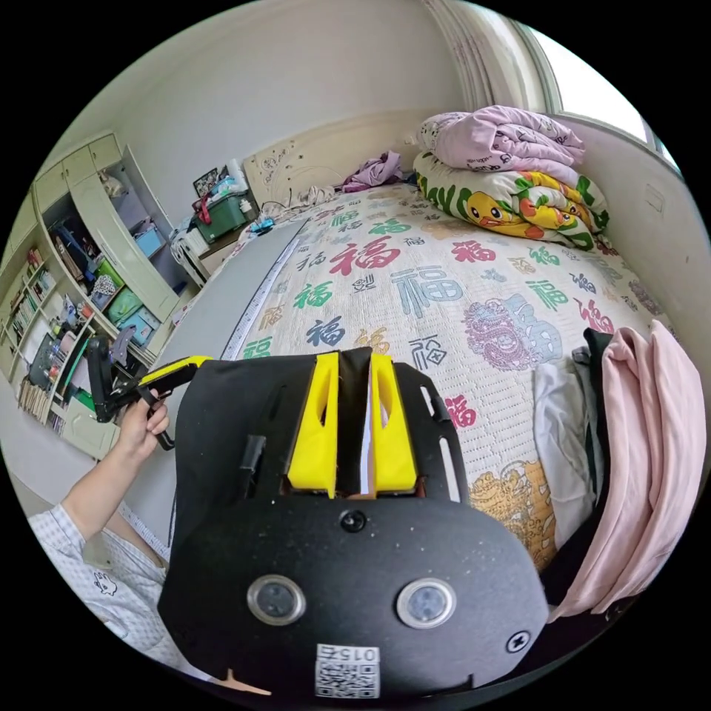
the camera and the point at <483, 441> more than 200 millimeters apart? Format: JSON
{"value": true}

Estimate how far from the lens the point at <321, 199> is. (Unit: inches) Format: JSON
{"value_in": 60.5}

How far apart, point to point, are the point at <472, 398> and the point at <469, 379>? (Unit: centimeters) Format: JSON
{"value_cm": 3.8}

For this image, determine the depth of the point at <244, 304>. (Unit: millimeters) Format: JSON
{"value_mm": 752}

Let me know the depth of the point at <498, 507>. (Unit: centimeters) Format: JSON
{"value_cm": 21.7}

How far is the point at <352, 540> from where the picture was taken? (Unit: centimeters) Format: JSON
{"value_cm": 4.0}

